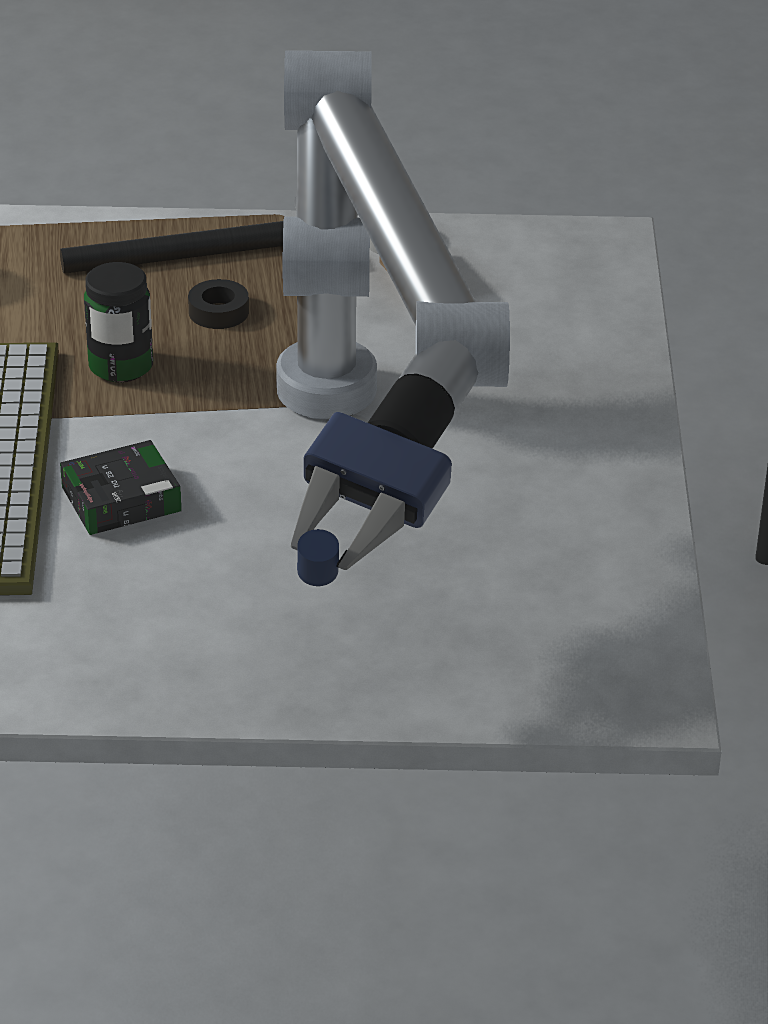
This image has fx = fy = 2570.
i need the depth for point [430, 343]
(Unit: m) 2.12 m
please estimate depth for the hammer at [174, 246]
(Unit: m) 2.55 m
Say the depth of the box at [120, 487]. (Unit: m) 2.23 m
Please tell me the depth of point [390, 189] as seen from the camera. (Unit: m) 2.20 m
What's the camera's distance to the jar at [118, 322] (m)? 2.35 m
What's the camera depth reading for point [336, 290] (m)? 2.28 m
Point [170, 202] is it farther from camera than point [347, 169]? yep
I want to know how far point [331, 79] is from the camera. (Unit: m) 2.26 m
